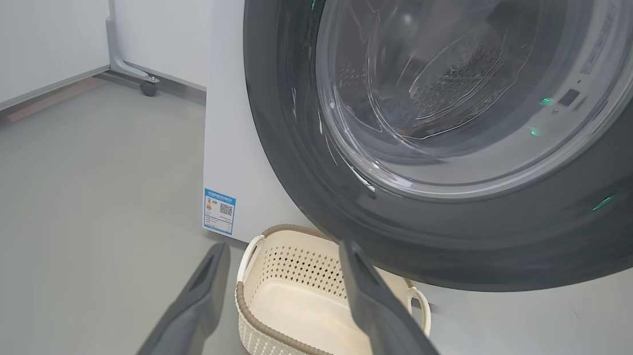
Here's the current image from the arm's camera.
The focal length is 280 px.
<question>How wide must the gripper open to fit around the small blue sticker?</question>
<answer>6.0cm</answer>
<question>What depth does the camera see the small blue sticker at?</question>
<answer>53.2cm</answer>
